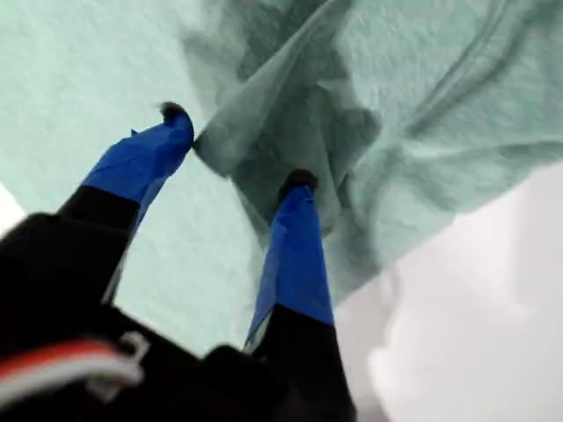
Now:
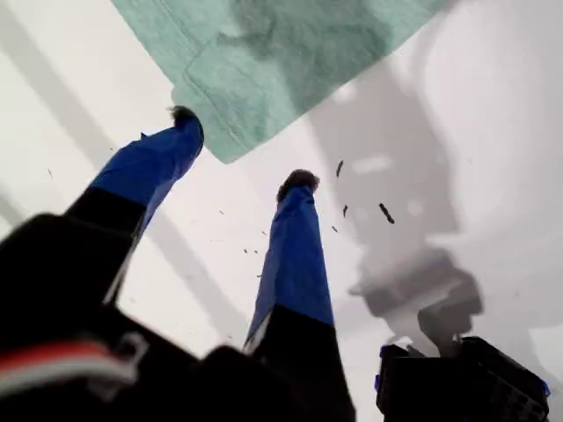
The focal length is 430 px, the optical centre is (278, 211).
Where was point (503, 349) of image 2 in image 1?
out of view
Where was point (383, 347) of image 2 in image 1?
out of view
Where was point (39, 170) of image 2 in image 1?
out of view
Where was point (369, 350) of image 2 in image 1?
out of view
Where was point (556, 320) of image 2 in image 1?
out of view
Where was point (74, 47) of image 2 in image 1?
out of view
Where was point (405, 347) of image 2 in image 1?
out of view
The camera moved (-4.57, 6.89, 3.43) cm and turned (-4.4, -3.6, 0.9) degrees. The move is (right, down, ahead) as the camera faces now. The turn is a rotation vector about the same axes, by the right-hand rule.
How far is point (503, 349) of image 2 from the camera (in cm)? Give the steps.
Same point in image 1: out of view, so can't triangulate
Estimated depth ≈ 29.1 cm
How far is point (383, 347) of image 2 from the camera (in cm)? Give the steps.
Same point in image 1: out of view, so can't triangulate
Estimated depth ≈ 32.8 cm
